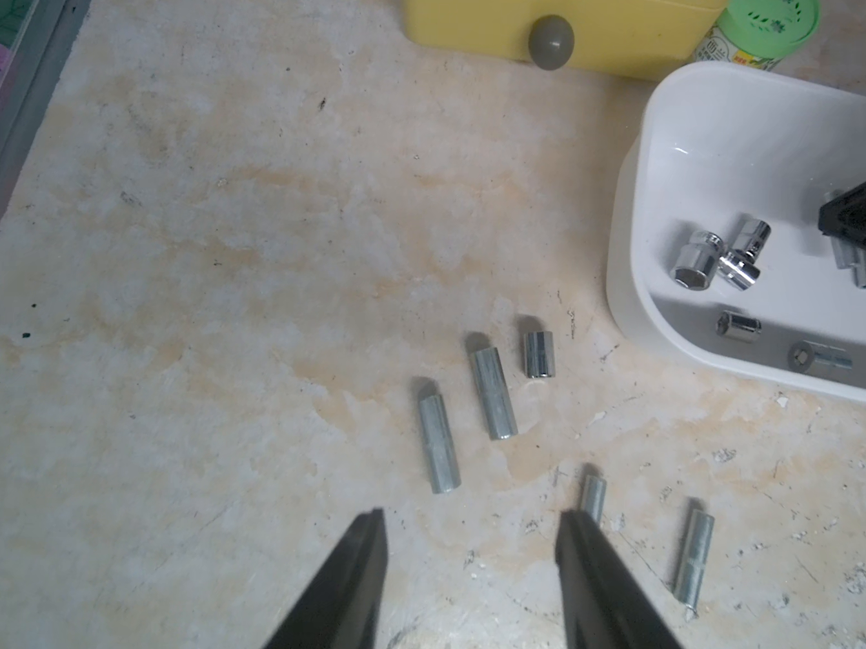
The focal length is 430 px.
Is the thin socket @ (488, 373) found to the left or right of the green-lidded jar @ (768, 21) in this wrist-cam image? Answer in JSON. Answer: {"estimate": "left"}
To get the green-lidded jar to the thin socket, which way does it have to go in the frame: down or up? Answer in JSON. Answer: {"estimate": "down"}
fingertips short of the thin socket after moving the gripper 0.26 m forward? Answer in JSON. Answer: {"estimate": false}
